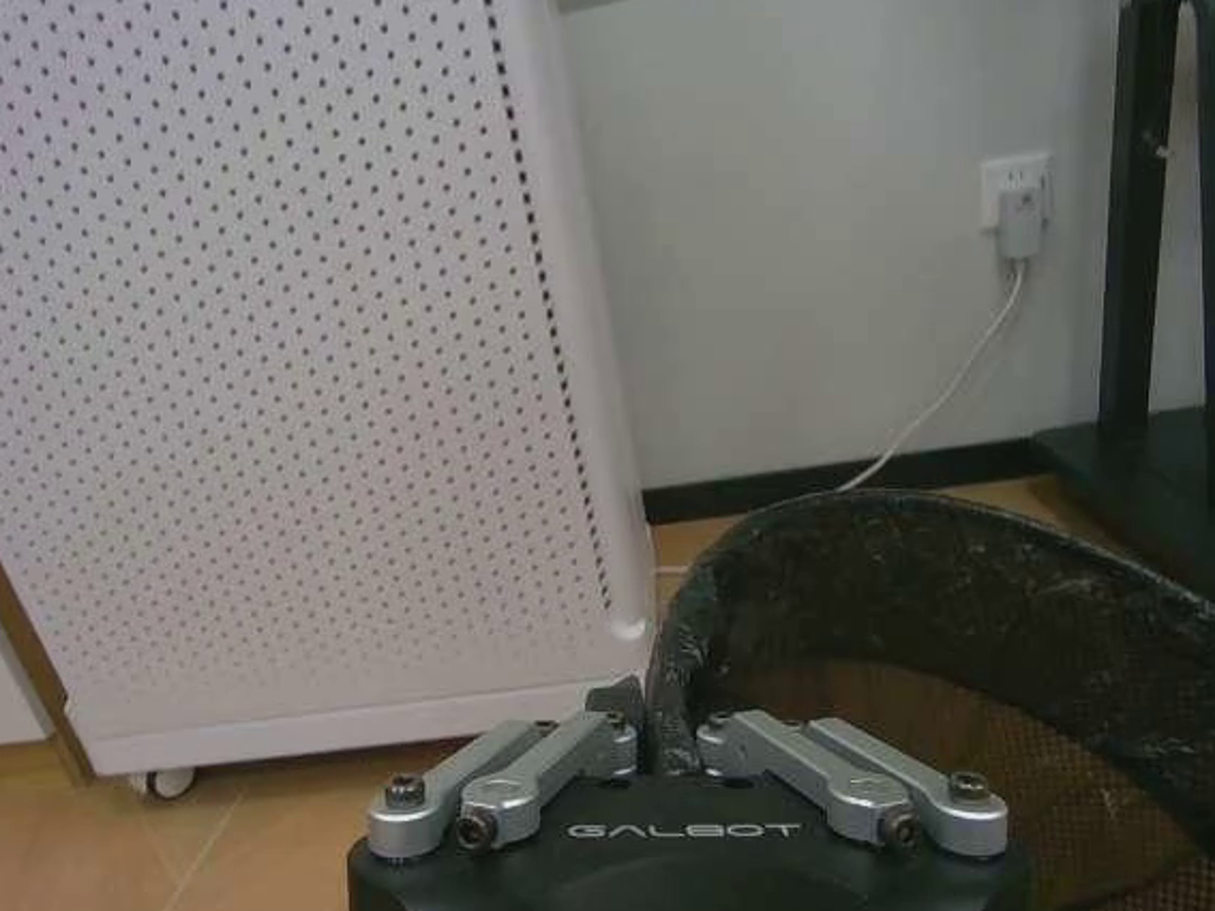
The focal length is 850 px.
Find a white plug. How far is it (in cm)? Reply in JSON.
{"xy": [1023, 217], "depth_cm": 103.7}
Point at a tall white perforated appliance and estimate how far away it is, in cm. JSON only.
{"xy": [275, 406], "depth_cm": 66.2}
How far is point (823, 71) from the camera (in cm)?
101.9
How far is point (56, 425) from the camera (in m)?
0.68
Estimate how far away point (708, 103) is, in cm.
104.3
